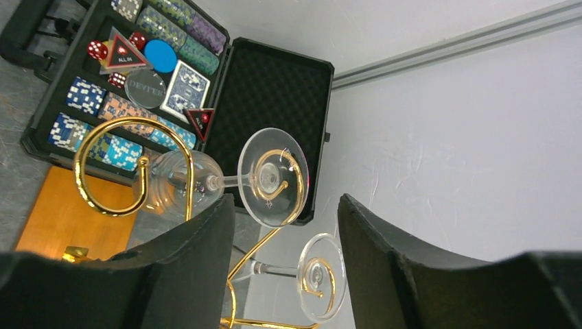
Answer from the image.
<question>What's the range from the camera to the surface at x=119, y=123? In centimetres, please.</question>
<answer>13.8 centimetres</answer>
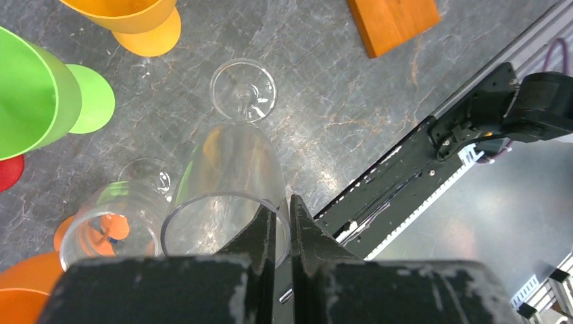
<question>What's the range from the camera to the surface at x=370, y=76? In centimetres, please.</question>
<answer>42.6 centimetres</answer>
